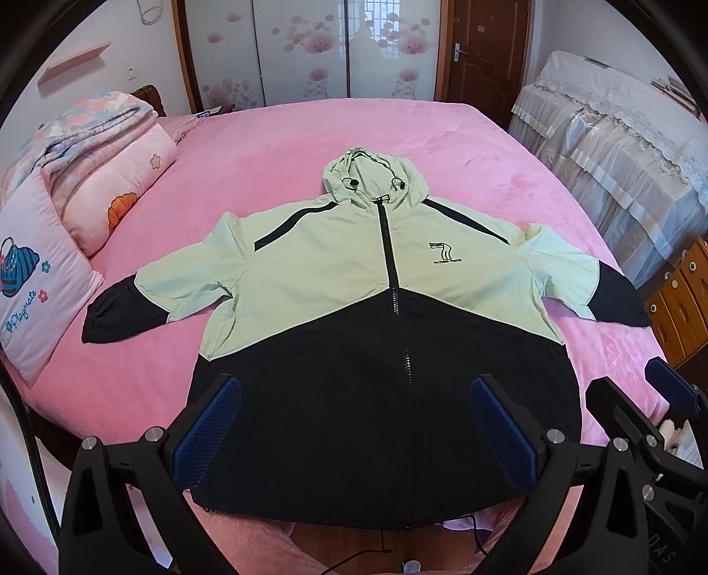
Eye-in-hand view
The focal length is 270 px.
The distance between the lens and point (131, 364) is 0.343 metres.
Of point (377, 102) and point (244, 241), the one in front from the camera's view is point (244, 241).
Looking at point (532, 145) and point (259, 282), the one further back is point (532, 145).
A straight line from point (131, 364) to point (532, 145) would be 2.191 metres long.
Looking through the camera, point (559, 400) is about 0.290 metres away.
